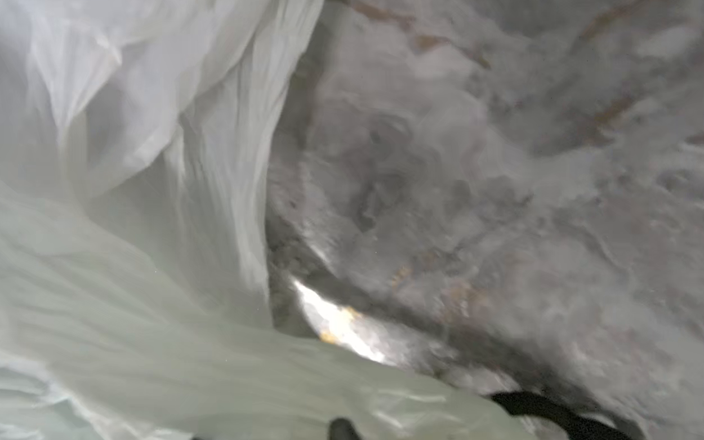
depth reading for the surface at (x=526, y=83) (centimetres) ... 10.2
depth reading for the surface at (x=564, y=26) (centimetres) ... 9.8
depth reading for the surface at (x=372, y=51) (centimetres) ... 9.6
